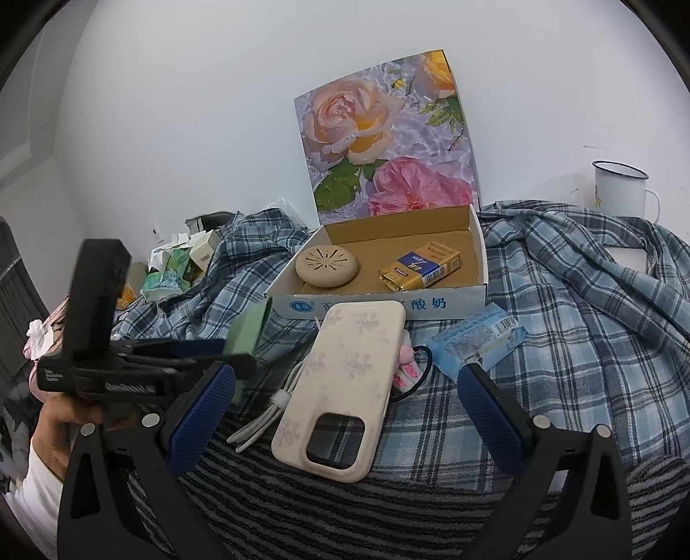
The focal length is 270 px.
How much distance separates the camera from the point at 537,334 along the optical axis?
17.8 centimetres

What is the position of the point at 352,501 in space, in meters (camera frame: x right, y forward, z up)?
(0.005, 0.115, -0.122)

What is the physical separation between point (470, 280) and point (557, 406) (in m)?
0.17

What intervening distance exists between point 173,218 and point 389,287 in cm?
86.6

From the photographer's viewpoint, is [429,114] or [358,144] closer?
[429,114]

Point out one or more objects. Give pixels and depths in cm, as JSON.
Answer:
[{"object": "phone case", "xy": [345, 387], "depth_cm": 17.3}]

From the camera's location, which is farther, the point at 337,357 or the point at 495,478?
the point at 337,357

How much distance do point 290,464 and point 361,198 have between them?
1.335ft

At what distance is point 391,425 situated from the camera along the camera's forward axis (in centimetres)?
16.5

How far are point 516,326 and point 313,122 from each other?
45.8 cm

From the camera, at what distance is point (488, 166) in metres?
0.37

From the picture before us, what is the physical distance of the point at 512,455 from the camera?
5.7cm

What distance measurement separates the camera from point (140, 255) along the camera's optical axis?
3.573 feet

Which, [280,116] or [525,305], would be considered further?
[280,116]

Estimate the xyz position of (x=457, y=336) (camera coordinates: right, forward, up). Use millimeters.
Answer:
(81, 176, -35)

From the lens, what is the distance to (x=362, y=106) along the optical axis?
1.205ft

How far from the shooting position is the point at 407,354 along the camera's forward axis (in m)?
0.19

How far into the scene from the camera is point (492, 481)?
0.10 m
